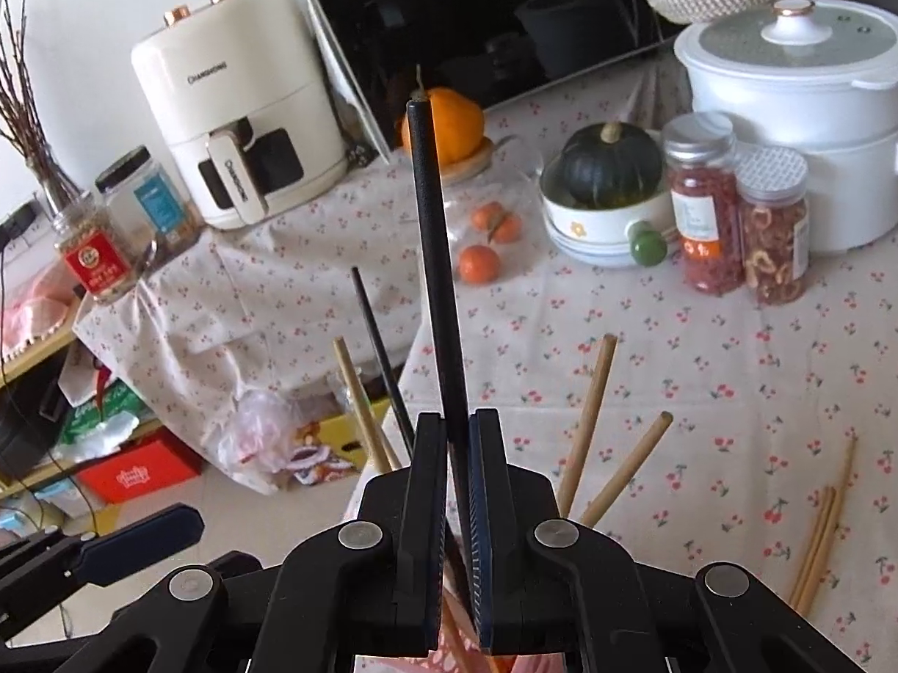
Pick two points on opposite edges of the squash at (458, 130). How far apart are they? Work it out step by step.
True span ≈ 7.2 cm
Endpoints: (446, 87), (466, 158)
Apparent span = √((466 - 446)² + (158 - 87)²) = 74 px
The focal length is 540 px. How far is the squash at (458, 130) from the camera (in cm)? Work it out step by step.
Depth = focal length · true span / apparent span = 540 · 7.2 / 74 = 52.5 cm
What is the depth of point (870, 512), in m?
0.245
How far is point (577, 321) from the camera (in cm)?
48.5
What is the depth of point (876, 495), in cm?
25.1
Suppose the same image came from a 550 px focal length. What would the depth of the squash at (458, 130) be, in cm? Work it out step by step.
Depth = focal length · true span / apparent span = 550 · 7.2 / 74 = 53.5 cm
